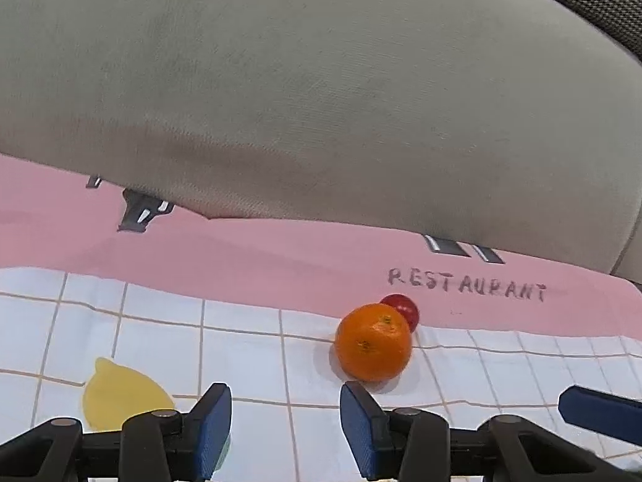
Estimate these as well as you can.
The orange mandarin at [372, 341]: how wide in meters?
around 0.045 m
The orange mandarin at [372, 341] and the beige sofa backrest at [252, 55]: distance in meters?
around 0.235 m
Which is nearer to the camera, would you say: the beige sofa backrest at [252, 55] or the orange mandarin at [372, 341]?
the orange mandarin
